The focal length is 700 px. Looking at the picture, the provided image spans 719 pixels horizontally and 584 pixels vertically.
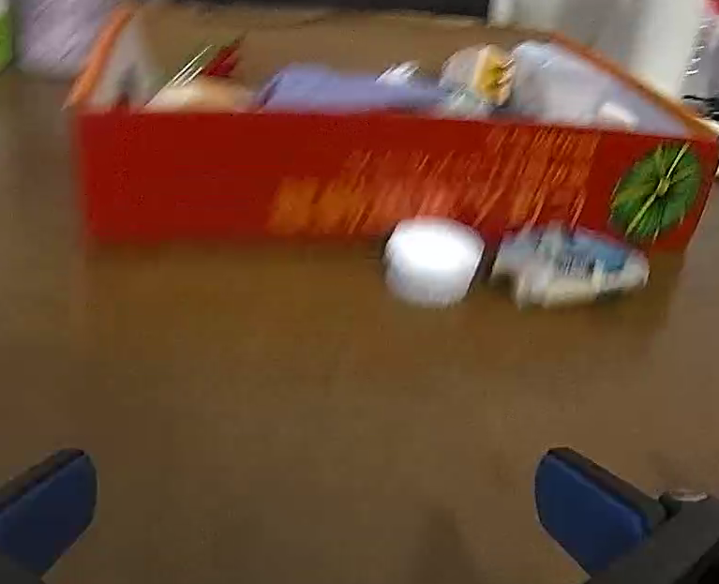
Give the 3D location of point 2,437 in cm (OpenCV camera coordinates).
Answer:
(-11.7, 4.9, 20.7)

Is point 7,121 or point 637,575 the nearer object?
point 637,575

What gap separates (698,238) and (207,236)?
0.288 metres

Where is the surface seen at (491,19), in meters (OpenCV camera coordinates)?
(0.110, -0.222, 0.536)

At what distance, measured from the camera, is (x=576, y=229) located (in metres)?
0.344

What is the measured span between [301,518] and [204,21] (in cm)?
37.7

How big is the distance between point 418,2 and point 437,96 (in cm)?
21.0

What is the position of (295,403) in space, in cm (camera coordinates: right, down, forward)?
(-2.2, 3.9, 24.0)

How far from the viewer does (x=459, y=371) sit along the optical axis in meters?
0.264

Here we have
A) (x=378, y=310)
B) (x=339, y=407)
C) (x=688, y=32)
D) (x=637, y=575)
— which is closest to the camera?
(x=637, y=575)

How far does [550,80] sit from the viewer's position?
17.06 inches

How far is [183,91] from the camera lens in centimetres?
33.7

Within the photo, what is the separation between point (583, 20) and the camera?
60.2 centimetres

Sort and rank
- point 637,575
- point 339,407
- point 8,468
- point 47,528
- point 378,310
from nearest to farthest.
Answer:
point 637,575 → point 47,528 → point 8,468 → point 339,407 → point 378,310

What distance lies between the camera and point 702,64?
25.27 inches

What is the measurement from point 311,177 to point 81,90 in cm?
10.8

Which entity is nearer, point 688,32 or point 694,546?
point 694,546

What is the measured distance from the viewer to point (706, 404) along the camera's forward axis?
26.1 cm

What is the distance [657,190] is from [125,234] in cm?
26.5

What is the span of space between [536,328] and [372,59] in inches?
11.11

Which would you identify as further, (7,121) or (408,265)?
(7,121)

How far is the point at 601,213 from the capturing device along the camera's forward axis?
341mm

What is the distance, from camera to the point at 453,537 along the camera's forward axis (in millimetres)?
198
